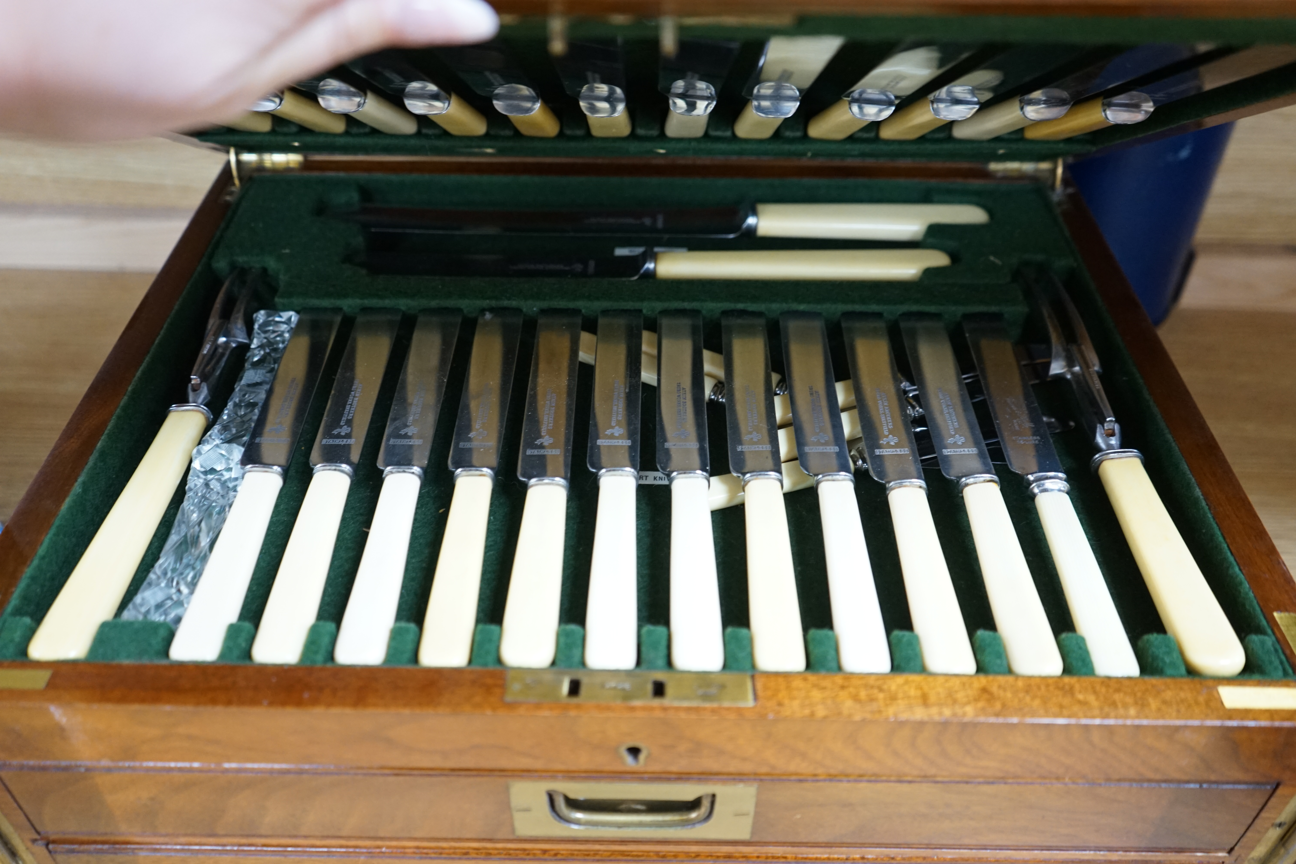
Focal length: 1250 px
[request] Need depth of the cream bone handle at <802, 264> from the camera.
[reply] 664 millimetres.
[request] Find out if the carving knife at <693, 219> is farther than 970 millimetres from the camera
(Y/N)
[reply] N.
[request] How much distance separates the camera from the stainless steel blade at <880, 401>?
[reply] 583 millimetres.
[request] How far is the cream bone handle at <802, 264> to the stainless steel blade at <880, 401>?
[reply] 113 millimetres.
